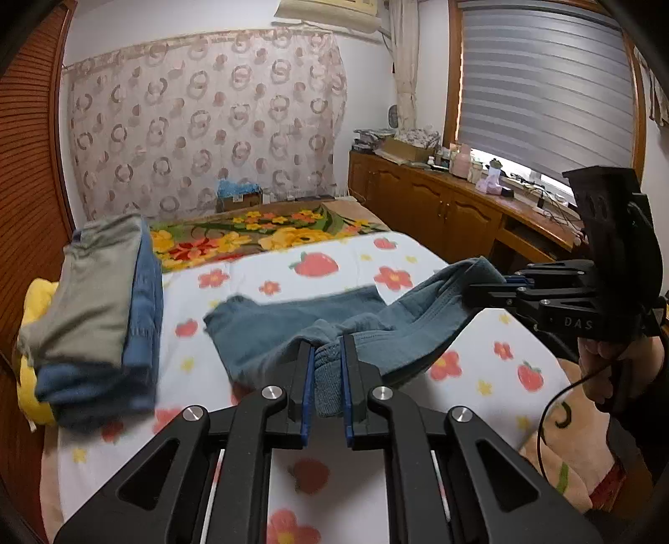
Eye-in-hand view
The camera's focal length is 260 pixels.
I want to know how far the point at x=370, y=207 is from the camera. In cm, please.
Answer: Approx. 218.3 cm.
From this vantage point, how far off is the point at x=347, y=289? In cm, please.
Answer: Approx. 38.9 cm.
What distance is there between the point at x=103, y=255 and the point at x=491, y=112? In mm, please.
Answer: Approx. 2186 mm.
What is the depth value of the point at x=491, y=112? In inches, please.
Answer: Approx. 51.4 in.
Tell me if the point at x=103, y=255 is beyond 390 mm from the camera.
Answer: No.
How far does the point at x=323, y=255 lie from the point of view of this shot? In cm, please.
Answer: Approx. 46.5 cm.
